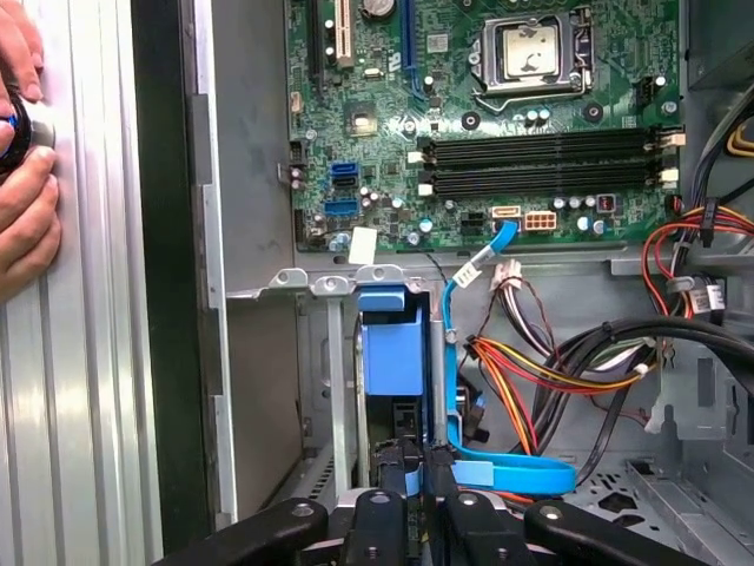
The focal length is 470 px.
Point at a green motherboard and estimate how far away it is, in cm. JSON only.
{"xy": [449, 118], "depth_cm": 30.3}
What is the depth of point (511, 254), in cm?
31.0
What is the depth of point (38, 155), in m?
0.340
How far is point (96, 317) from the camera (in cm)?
36.4
